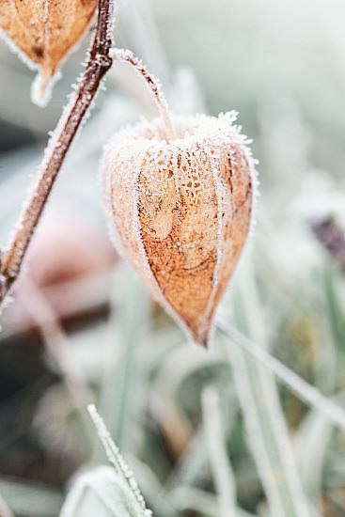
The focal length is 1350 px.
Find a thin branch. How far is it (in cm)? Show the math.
Pixel: (150, 86)
Edges: (123, 49), (175, 135)
Size in the image = sqrt((175 - 123)**2 + (135 - 49)**2) = 100 px
True size ~ 2.3 cm
Distance = focal length * true size / size in the image = 1350 * 2.3 / 100 = 31.0 cm
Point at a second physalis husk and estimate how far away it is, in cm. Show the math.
Pixel: (180, 211)
Edges: (173, 117), (194, 340)
Size in the image = sqrt((194 - 173)**2 + (340 - 117)**2) = 224 px
True size ~ 5.0 cm
Distance = focal length * true size / size in the image = 1350 * 5.0 / 224 = 30.1 cm
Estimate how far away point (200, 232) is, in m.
0.302
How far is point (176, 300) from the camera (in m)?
0.319
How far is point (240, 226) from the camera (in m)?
0.313
